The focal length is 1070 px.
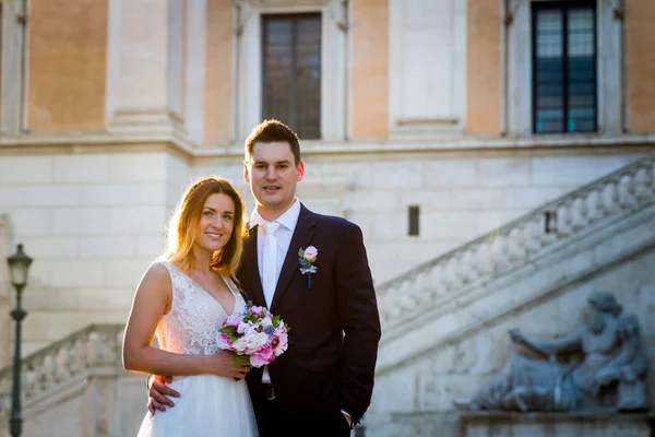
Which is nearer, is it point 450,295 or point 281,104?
point 450,295

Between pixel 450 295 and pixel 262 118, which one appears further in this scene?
pixel 262 118

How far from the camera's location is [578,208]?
17.2 metres

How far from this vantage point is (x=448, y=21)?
64.1 ft

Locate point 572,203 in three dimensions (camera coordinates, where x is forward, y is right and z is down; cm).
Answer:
(1684, 385, -23)

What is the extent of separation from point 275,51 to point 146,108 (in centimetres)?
310

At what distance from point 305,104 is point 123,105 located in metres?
3.50

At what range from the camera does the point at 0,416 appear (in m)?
16.9

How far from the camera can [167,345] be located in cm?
553

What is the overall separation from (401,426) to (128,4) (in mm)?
9170

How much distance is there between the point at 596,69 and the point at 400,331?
691 centimetres

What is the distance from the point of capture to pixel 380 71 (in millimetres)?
20062

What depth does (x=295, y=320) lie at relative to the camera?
540 centimetres

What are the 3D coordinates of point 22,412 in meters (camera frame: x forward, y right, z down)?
(16.81, -4.78, 3.04)

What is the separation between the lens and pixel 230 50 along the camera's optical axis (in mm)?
20672

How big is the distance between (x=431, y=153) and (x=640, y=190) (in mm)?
4057

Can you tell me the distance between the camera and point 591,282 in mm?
16016

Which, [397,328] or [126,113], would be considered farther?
[126,113]

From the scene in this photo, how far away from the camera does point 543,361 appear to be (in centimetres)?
1559

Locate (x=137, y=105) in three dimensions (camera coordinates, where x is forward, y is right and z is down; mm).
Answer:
(19141, -3398, -2016)

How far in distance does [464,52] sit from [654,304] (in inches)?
244
